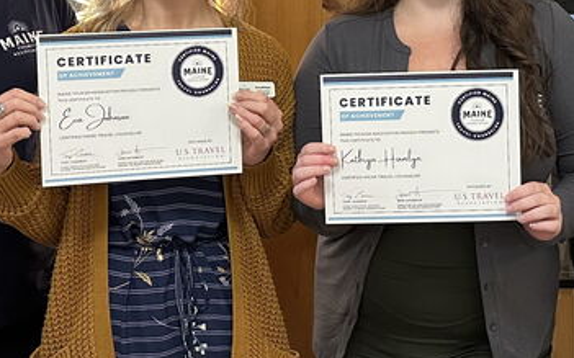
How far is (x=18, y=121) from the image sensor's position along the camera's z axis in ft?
5.38

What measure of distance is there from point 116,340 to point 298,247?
78cm

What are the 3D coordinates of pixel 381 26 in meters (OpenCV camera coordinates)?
(0.17, -0.27, 1.81)

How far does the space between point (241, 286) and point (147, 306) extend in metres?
0.16

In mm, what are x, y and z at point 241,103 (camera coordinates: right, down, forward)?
(-75, -124, 1693)

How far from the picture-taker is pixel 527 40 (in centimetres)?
173

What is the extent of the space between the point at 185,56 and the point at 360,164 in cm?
34

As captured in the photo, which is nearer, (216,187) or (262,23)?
(216,187)

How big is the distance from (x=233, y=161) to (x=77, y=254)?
0.30 metres

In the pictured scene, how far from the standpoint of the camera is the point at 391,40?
1792 mm

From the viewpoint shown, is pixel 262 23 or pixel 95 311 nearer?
pixel 95 311

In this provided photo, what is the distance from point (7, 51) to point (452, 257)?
87 centimetres

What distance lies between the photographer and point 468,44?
1753mm

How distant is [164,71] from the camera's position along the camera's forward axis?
5.55 ft

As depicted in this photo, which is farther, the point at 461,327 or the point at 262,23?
the point at 262,23

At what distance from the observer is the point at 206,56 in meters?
1.69

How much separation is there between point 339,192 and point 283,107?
0.79 ft

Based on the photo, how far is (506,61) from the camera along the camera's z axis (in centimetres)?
173

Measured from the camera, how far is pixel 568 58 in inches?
68.9

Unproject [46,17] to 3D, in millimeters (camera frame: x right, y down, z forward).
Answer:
(-458, -310, 1976)

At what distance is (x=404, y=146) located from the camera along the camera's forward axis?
1.67m
